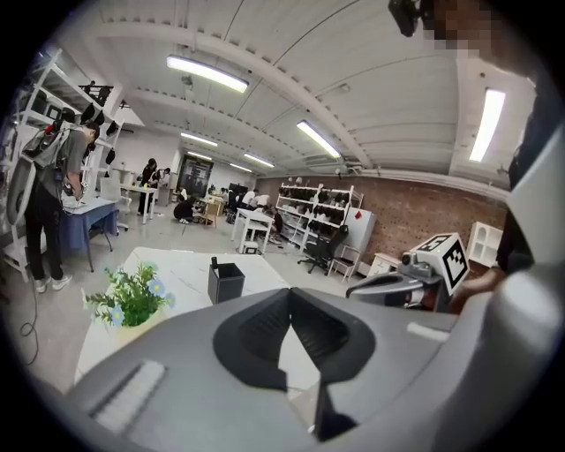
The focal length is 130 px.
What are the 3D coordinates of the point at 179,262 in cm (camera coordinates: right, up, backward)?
(-46.6, -17.1, -48.9)

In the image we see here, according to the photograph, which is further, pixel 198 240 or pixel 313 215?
pixel 313 215

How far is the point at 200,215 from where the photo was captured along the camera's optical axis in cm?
345.6

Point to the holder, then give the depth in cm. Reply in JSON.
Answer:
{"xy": [226, 282], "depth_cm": 34.1}

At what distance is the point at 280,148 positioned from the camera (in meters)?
3.715

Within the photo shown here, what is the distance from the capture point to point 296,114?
7.076 ft

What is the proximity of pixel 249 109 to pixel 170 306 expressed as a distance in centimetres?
337.1

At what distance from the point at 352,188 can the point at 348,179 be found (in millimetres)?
956

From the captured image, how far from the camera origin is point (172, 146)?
3.701 m

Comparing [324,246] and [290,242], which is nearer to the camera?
[324,246]

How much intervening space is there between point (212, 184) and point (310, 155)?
12.955 ft

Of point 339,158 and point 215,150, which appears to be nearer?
point 339,158

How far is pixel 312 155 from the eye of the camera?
3.852 meters

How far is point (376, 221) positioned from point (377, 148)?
5.512 feet

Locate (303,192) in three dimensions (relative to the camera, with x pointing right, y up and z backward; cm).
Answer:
(61.3, 103.5, -428.9)

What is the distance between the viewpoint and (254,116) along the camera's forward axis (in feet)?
8.223

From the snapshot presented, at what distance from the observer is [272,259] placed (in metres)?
2.684

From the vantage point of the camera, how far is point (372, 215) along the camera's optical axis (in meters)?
2.612
